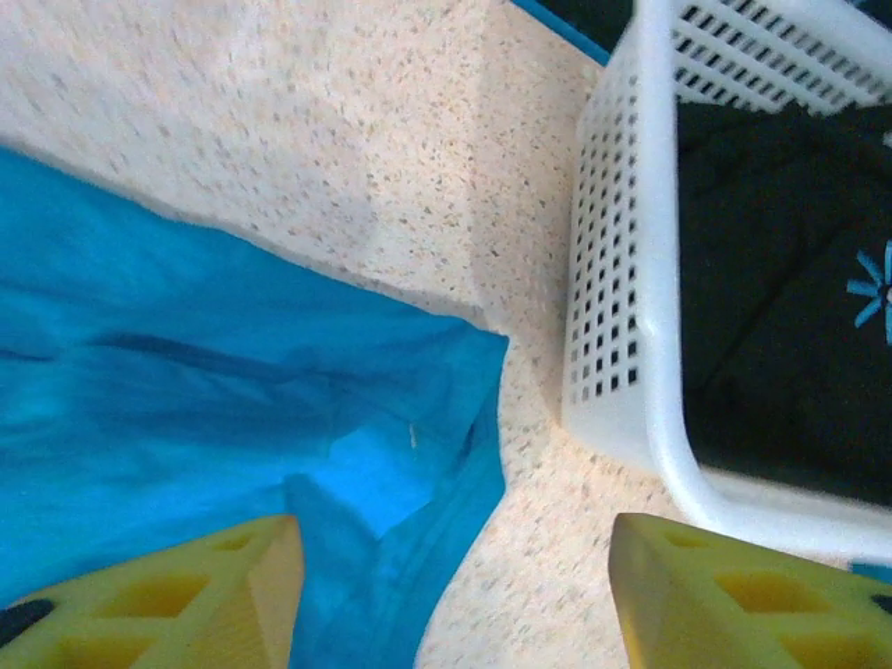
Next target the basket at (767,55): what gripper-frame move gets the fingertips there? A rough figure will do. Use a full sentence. Expressed in the hand's own frame, the displacement to the basket is 17 cm right, 8 cm up and 26 cm forward.
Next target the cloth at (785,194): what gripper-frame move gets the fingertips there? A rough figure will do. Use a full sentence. Expressed in the hand's own frame, the displacement to the cloth at (785,194) is 18 cm right, 1 cm up and 23 cm forward.
